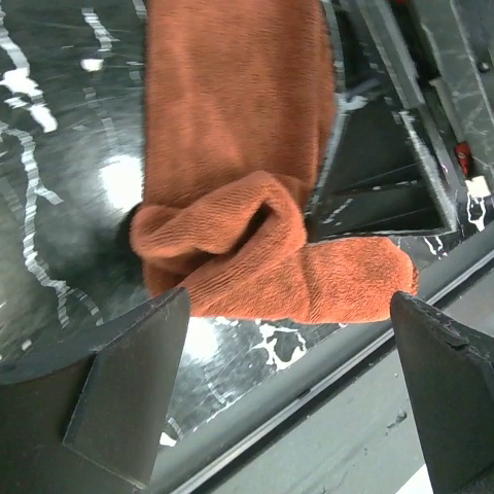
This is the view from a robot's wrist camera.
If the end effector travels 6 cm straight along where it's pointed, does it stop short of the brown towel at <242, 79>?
Yes
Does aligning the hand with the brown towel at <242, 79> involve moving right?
No
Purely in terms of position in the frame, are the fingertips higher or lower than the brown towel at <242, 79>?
Lower
